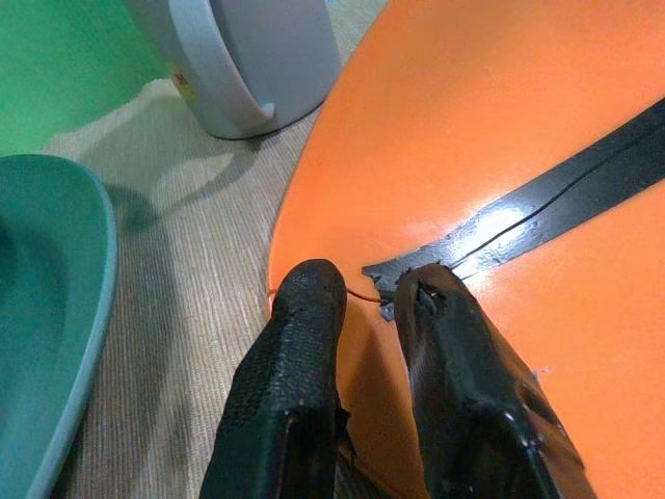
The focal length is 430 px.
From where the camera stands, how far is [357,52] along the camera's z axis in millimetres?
149

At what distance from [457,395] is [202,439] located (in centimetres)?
6.6

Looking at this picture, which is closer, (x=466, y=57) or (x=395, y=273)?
(x=395, y=273)

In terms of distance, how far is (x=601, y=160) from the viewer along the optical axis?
0.370 ft

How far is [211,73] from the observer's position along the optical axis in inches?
4.99

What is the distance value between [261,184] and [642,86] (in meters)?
0.120

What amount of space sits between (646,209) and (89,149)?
24.2 cm

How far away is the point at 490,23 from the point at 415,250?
0.081 metres

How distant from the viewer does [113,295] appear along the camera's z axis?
9.7 centimetres

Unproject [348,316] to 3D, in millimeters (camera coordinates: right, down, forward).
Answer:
(3, 18, 113)

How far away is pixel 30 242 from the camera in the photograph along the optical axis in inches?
5.47

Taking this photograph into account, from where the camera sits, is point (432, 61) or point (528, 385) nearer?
point (528, 385)

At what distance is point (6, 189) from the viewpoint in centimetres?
14.8

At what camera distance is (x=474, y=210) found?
12.1 centimetres

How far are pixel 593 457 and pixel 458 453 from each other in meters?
0.035

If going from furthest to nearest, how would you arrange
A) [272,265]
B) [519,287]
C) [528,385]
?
[272,265], [519,287], [528,385]

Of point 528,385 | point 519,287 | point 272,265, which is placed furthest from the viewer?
point 272,265

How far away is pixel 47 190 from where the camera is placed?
0.450ft

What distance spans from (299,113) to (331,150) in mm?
45

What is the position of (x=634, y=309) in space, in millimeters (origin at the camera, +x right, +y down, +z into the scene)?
(66, 13, 93)

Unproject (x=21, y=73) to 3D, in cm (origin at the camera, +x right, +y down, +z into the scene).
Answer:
(-16.9, -9.4, 22.6)

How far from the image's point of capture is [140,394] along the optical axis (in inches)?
4.44

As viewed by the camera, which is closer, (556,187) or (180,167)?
(556,187)
